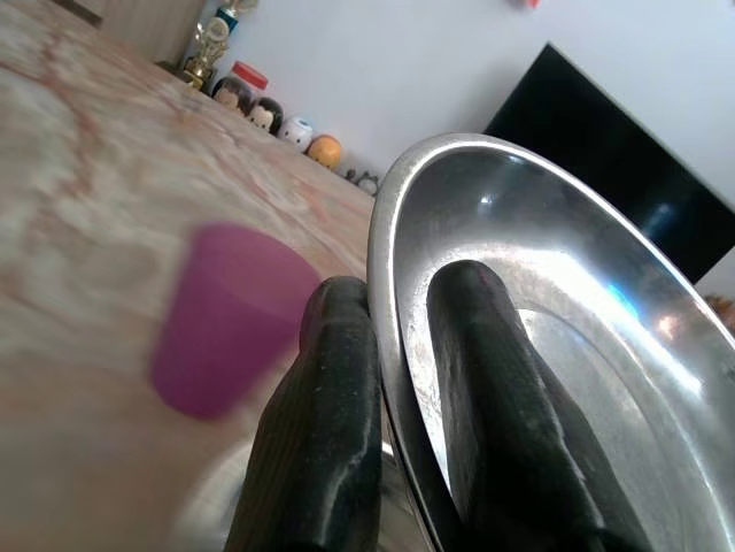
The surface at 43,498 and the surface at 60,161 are 28.0 cm apart.
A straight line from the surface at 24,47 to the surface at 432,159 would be 56.8 cm long.
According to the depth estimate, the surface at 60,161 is 35.6 cm from the camera.
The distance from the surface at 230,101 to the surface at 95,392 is 119.5 cm.
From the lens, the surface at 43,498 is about 16.8 cm away.
